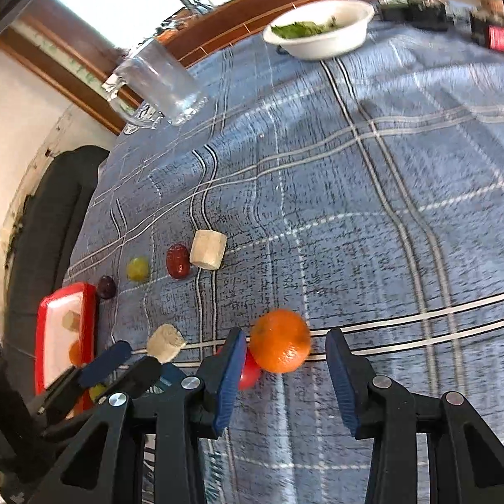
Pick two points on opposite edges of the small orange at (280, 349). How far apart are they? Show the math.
True size ≈ 3.5 cm
Edge pixels: (280, 309), (280, 373)
Size in the image = 373 - 309 = 64 px
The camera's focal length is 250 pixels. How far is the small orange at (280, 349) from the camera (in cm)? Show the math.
Distance = focal length × true size / size in the image = 250 × 3.5 / 64 = 13.7 cm
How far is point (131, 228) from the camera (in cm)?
28.0
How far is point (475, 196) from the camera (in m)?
0.125
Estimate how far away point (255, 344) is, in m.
0.133
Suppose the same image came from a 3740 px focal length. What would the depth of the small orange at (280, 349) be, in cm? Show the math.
Distance = focal length × true size / size in the image = 3740 × 3.5 / 64 = 204.5 cm
